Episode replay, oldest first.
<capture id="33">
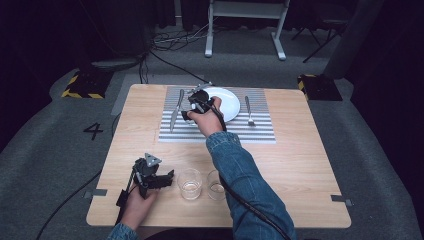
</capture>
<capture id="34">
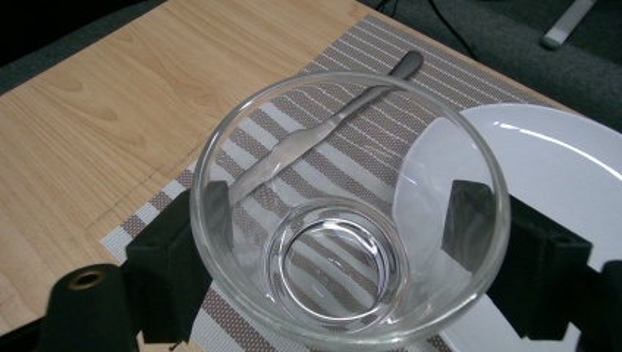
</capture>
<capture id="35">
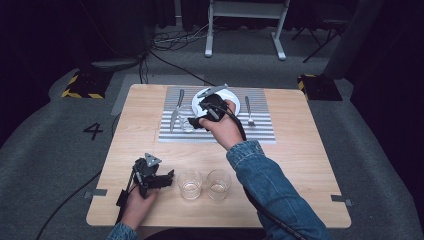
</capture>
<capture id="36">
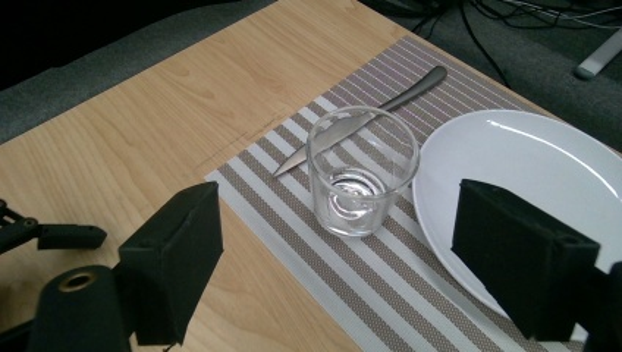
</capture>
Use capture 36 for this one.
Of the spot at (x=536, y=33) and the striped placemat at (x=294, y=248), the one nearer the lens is the striped placemat at (x=294, y=248).
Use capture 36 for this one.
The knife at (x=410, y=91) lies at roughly 34 cm from the camera.
